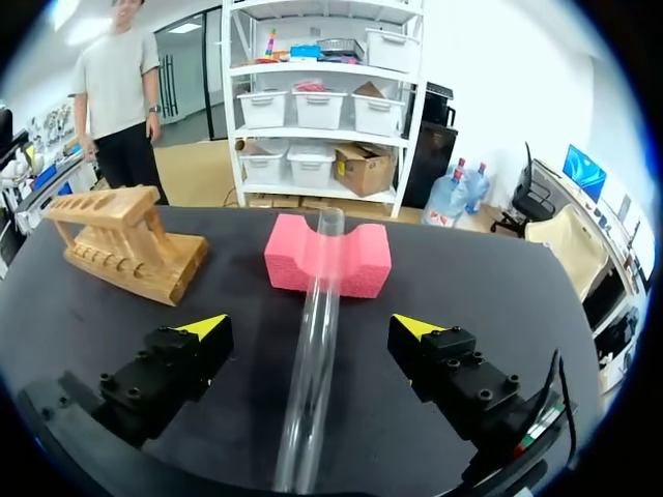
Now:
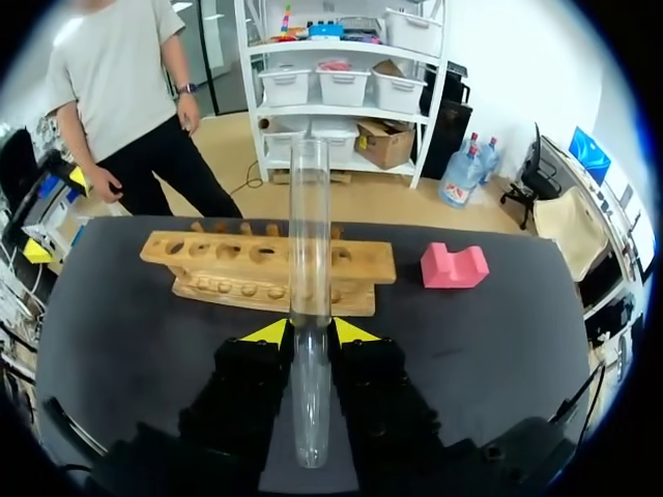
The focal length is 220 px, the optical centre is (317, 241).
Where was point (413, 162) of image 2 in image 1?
[394, 189]
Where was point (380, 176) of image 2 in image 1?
[359, 204]
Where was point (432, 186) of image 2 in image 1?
[415, 216]
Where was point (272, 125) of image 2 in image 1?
[248, 147]
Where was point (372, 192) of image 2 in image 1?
hidden
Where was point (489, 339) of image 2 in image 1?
[396, 397]
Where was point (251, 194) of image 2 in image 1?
hidden
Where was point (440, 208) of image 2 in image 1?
hidden
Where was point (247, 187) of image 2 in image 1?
hidden
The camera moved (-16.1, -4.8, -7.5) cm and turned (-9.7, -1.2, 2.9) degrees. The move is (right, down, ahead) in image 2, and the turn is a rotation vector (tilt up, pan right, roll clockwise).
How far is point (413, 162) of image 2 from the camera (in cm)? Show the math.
Same point in image 1: (394, 189)
Lens distortion: too large to triangulate
Depth by eye ≈ 153.8 cm
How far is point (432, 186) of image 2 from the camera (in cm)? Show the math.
Same point in image 1: (415, 216)
Lens distortion: too large to triangulate
Depth by eye ≈ 155.4 cm
